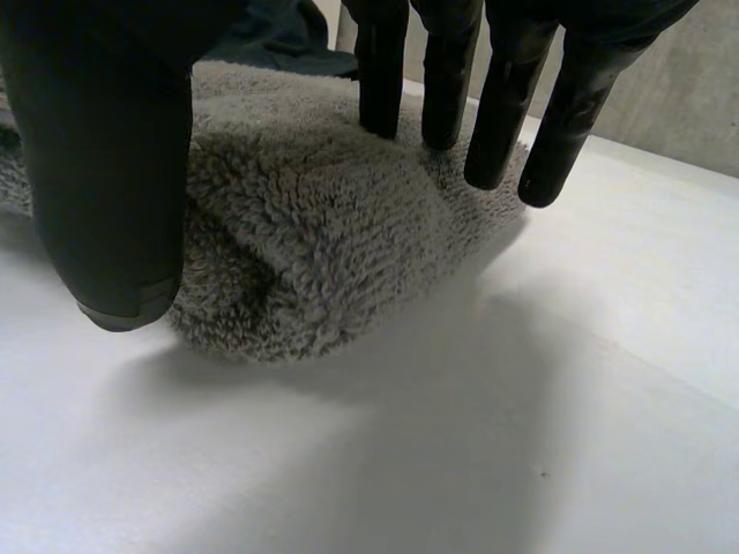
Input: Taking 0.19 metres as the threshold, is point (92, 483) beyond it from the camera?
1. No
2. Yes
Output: 1.
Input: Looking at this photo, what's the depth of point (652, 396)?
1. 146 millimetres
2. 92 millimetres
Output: 1.
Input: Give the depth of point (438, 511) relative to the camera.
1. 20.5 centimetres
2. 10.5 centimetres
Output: 2.
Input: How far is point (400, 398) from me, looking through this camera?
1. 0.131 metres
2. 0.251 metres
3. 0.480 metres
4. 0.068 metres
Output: 1.
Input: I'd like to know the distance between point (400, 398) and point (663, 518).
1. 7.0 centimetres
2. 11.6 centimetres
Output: 1.
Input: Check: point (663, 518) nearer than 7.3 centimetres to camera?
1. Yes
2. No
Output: 2.
